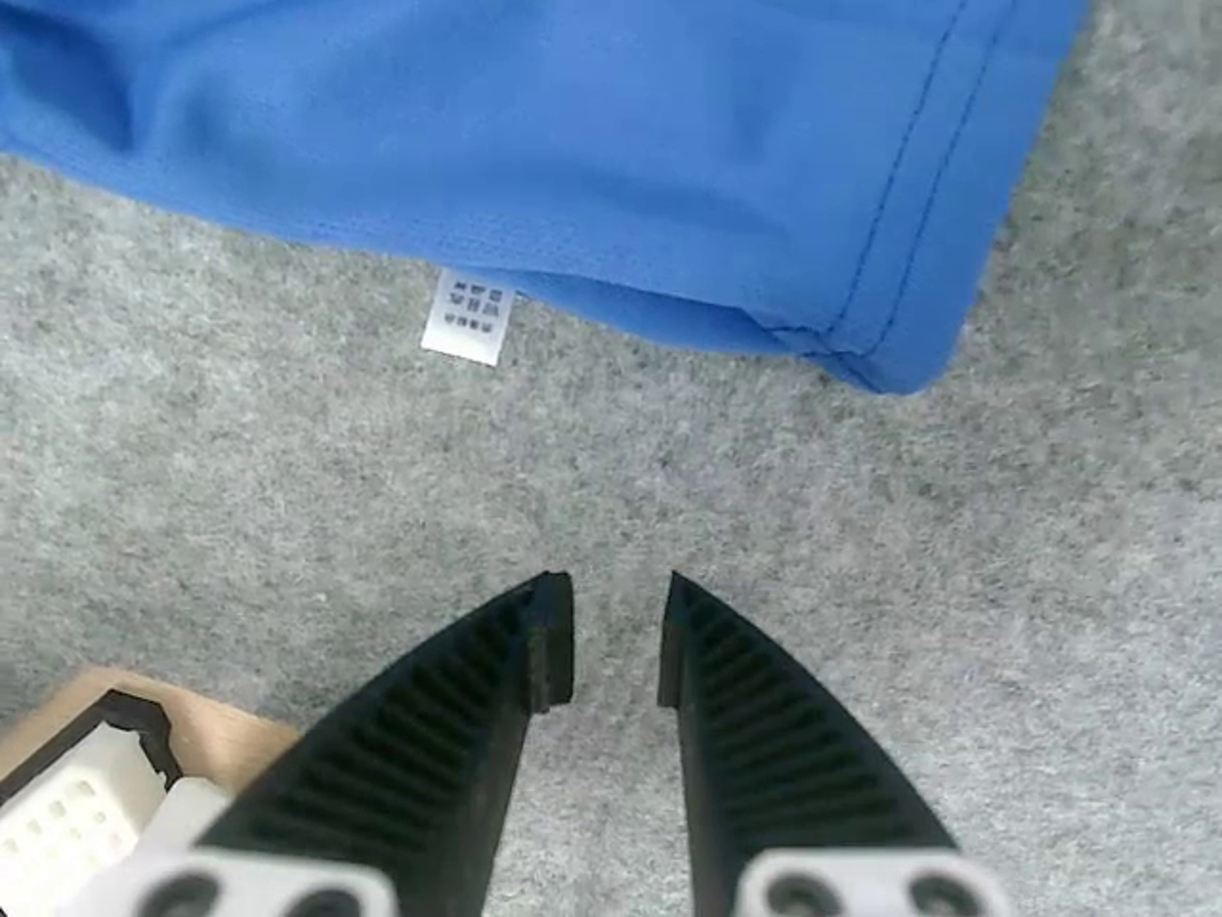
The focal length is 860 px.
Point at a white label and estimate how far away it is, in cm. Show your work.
Position in the image: (466, 316)
Edge pixels: (430, 306), (505, 328)
Size in the image = √((505 - 430)² + (328 - 306)²) = 78 px
Real size ≈ 1.3 cm
Distance = focal length × real size / size in the image = 860 × 1.3 / 78 = 14.3 cm
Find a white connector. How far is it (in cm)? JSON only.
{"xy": [69, 803], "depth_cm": 21.7}
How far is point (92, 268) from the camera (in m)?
0.176
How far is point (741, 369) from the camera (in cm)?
17.8
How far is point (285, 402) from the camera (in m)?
0.186
